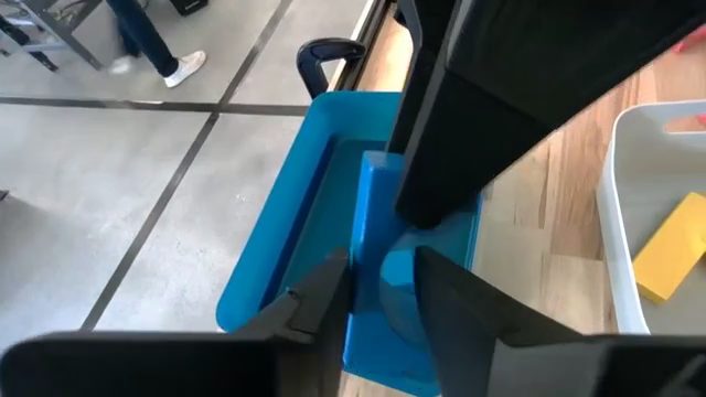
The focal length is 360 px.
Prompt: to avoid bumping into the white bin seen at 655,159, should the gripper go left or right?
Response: Left

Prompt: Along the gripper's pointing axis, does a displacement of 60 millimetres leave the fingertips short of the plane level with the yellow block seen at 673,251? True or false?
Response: True

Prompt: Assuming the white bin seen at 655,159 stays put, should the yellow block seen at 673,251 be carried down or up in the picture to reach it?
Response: Up

